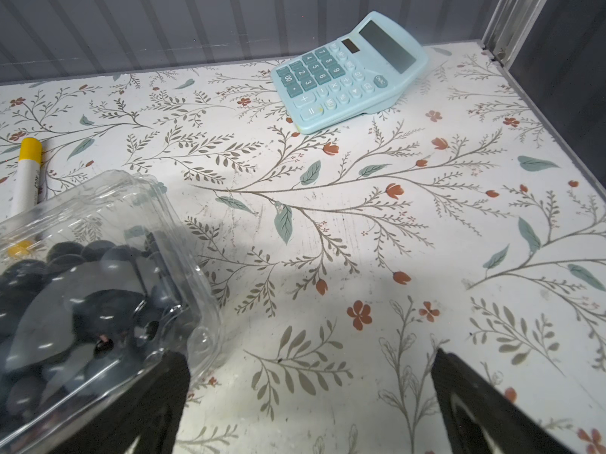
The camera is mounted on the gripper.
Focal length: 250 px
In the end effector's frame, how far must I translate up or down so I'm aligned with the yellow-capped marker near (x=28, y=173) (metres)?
up by 0.020
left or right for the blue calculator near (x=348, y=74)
right
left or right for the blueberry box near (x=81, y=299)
left
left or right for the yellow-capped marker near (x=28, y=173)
left
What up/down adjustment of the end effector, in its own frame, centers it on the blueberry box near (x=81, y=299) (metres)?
up by 0.008
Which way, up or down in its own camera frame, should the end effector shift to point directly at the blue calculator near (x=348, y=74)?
up
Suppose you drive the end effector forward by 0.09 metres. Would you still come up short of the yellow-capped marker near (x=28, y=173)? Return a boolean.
True
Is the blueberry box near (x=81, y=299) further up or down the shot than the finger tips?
Up
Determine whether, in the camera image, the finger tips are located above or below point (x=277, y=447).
Above
